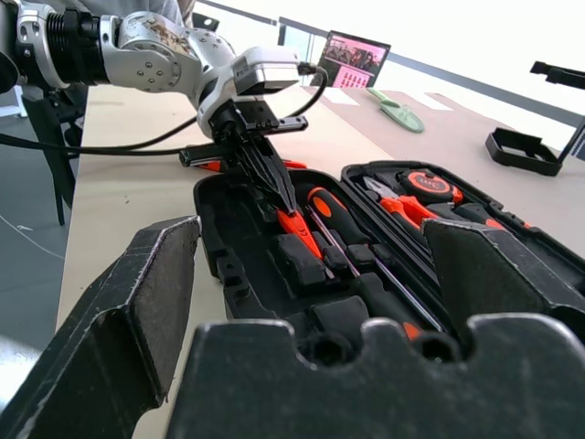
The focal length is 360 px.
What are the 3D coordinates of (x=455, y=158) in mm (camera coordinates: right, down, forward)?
(261, -90, 565)

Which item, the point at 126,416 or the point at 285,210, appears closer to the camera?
the point at 126,416

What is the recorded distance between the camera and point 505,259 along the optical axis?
67 millimetres

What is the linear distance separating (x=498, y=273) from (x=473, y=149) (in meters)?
0.619

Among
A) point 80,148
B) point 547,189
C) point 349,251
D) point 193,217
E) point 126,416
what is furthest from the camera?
point 547,189

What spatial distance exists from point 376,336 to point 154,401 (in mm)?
46

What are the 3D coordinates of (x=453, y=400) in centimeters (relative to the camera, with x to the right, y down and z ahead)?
(1.8, 2.0, 4.0)

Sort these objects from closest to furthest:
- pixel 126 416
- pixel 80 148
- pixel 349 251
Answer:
pixel 126 416 → pixel 349 251 → pixel 80 148

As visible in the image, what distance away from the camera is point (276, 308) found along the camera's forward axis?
0.238 metres

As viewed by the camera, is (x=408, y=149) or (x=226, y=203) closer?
(x=226, y=203)

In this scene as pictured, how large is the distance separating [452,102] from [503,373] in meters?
0.993

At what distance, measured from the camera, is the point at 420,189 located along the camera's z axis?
0.365 m

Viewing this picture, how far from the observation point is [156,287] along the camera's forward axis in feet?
0.223

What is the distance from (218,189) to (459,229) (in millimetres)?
257

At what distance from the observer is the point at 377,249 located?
11.02 inches

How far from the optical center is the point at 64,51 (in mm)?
293

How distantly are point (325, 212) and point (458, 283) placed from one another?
228 mm

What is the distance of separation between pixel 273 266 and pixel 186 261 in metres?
0.181

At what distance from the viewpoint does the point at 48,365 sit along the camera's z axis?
0.052 metres

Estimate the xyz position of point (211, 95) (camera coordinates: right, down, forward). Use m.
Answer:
(-0.065, -0.103, 0.309)

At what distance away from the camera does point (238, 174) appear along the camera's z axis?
32.1cm

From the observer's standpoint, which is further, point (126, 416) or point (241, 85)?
point (241, 85)

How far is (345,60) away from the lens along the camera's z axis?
106.3 cm
